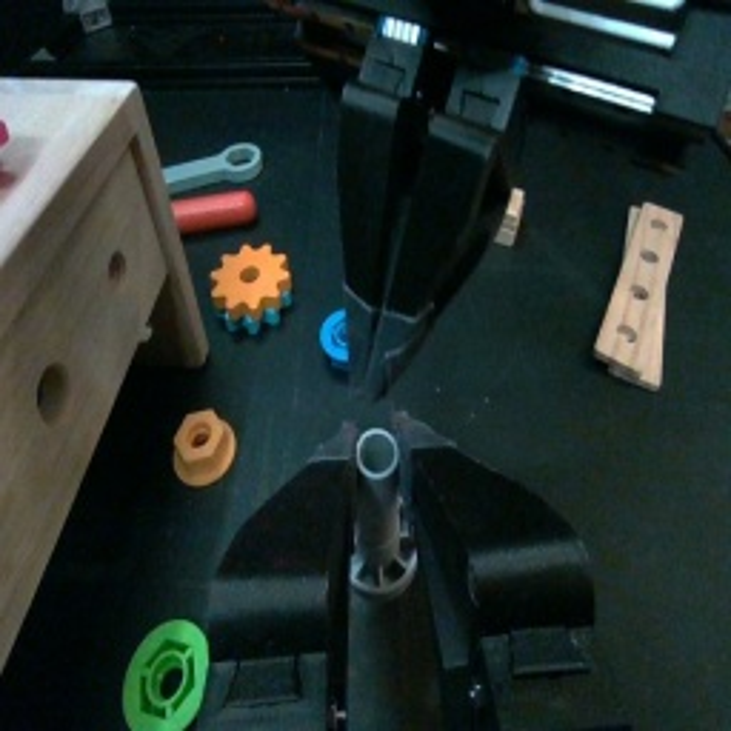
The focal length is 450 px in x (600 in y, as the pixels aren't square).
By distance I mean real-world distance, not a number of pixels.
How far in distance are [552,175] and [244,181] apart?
270 millimetres

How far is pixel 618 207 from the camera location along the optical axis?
367mm

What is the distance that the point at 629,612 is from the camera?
198 millimetres

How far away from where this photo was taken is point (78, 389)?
167 mm

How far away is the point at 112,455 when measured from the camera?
243 millimetres

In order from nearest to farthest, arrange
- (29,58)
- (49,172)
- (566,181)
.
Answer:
(49,172)
(566,181)
(29,58)

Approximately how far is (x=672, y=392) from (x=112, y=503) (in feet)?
1.04

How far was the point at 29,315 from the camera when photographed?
5.60 inches

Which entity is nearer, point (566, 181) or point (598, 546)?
point (598, 546)

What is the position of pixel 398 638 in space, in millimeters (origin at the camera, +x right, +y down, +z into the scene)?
(14, 88, 194)

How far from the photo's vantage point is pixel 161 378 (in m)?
0.27

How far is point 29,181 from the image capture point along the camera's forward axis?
0.15 meters

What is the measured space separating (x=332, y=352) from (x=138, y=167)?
122 mm

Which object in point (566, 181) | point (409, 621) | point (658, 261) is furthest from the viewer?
point (566, 181)

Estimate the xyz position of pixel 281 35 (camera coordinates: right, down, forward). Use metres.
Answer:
(-0.107, -0.314, 0.557)

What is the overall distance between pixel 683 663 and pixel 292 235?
0.30 metres

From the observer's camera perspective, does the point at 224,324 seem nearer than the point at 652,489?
No

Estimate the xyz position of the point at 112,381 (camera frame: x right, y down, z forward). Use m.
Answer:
(-0.108, 0.004, 0.190)

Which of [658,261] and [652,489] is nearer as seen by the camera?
[652,489]

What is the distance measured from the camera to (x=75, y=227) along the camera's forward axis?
0.534 feet

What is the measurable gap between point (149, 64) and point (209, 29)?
108mm

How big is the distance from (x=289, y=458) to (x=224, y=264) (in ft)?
0.40

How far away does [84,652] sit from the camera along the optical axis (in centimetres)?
19.1
